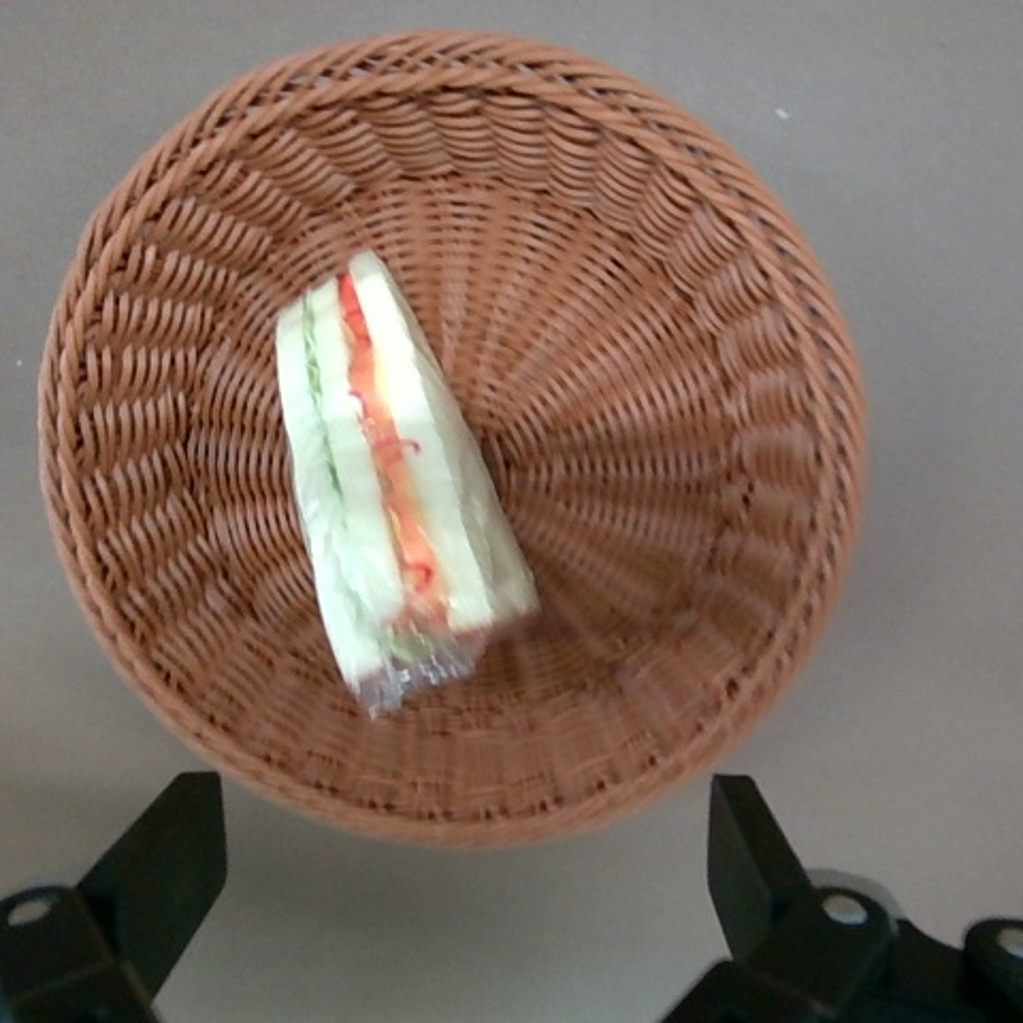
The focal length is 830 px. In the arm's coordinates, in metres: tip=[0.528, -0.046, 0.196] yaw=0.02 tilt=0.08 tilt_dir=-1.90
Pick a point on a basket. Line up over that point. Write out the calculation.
Basket: at (700, 320)
Spot straight below the gripper: (497, 641)
Gap right in the image ≈ 0.073 m
Gap up in the image ≈ 0.090 m
Image right, in the arm's axes = (cos(yaw), sin(yaw)) = (cos(0.02), sin(0.02)) = (1.000, 0.020)
Image up, in the arm's axes = (-sin(yaw), cos(yaw)) = (-0.020, 1.000)
Move = gap right × image right + gap up × image up = 0.073 × (1.000, 0.020) + 0.090 × (-0.020, 1.000) = (0.071, 0.091) m
Goal = tip + move = (0.528, -0.046) + (0.071, 0.091) = (0.599, 0.045) m
Length of the move = √(0.071² + 0.091²) = 0.115 m
Already lined up (within 0.02 m)? 0.115 ≥ 0.02, so no
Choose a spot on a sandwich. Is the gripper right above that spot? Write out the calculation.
Sandwich: at (395, 491)
Spot straight below the gripper: (497, 641)
Gap right in the image ≈ -0.031 m
Gap up in the image ≈ 0.042 m
Image right, in the arm's axes = (cos(yaw), sin(yaw)) = (cos(0.02), sin(0.02)) = (1.000, 0.020)
Image up, in the arm's axes = (-sin(yaw), cos(yaw)) = (-0.020, 1.000)
Move = gap right × image right + gap up × image up = -0.031 × (1.000, 0.020) + 0.042 × (-0.020, 1.000) = (-0.032, 0.041) m
Goal = tip + move = (0.528, -0.046) + (-0.032, 0.041) = (0.496, -0.005) m
Length of the move = √((-0.032)² + 0.041²) = 0.052 m
Lined up (within 0.02 m)? 0.052 ≥ 0.02, so no
